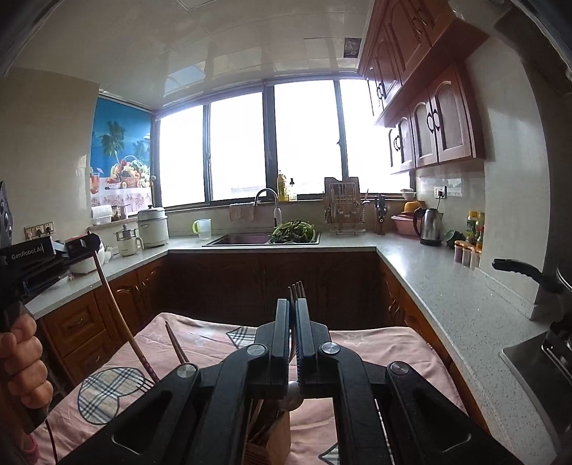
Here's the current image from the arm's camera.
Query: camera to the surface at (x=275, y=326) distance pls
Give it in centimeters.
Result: 9.3 centimeters
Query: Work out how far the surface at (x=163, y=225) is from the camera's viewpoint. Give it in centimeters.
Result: 165.8 centimeters
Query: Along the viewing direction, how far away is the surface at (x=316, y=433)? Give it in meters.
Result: 0.257 meters
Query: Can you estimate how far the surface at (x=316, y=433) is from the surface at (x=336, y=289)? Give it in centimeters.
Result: 110.2 centimeters
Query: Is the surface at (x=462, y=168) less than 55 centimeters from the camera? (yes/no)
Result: no
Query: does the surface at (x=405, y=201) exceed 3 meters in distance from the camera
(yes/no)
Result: no
